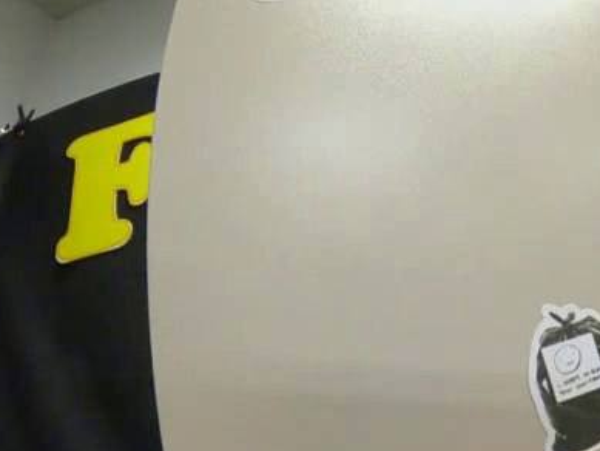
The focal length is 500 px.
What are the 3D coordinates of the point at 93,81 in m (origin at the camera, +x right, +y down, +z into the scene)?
(-0.465, -0.406, 1.043)

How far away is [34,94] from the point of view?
1096mm

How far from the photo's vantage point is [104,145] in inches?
36.30

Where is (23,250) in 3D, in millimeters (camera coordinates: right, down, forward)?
(-532, 13, 883)

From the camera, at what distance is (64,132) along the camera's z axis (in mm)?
976

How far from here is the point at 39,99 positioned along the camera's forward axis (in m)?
1.081

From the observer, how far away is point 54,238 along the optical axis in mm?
872

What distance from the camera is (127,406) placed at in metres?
0.720

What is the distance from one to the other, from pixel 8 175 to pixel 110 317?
0.495m

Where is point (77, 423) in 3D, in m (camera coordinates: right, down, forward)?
(-0.385, 0.341, 0.726)

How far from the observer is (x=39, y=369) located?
78.0 centimetres

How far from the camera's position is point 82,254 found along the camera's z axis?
2.764 ft

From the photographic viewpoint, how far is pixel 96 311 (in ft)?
2.608
